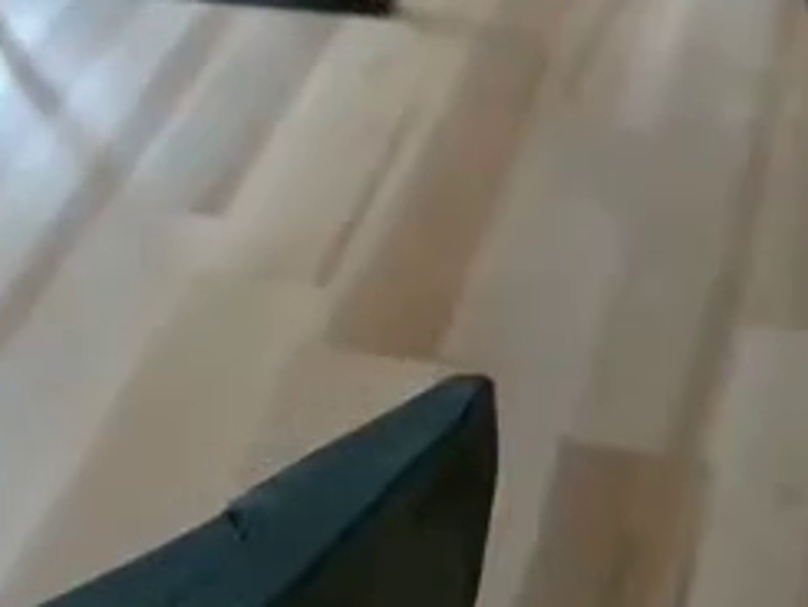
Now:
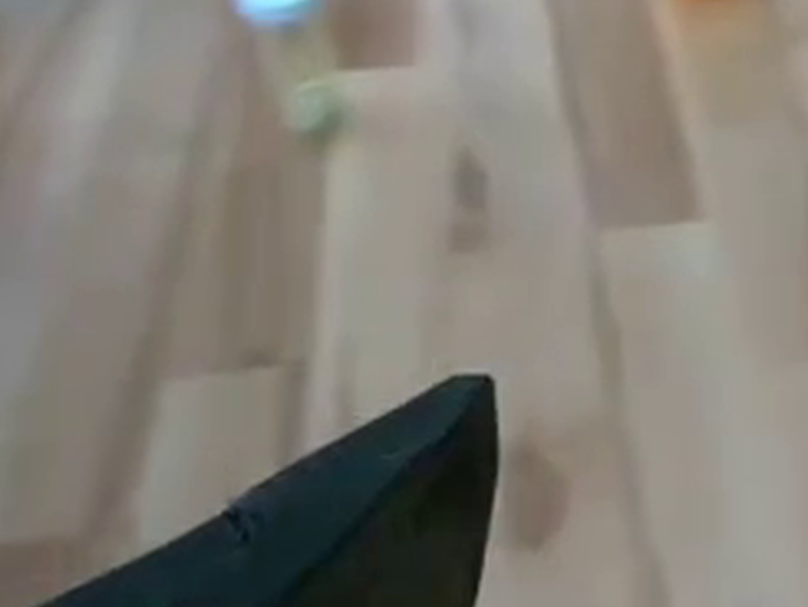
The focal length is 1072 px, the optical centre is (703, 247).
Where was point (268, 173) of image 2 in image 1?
out of view
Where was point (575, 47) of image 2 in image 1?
out of view
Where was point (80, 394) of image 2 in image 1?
[662, 316]
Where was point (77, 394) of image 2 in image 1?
[659, 315]
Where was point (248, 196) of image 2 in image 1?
out of view
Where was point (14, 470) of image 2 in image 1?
[602, 375]
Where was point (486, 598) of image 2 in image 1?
out of view
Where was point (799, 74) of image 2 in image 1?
out of view
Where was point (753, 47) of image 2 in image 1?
out of view
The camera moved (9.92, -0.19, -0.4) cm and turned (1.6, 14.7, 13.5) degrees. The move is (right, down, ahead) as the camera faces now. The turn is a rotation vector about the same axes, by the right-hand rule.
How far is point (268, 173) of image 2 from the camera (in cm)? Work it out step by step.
Same point in image 1: out of view, so can't triangulate
Estimated depth ≈ 38.5 cm
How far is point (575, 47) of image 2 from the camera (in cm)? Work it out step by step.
Same point in image 1: out of view, so can't triangulate
Estimated depth ≈ 43.8 cm
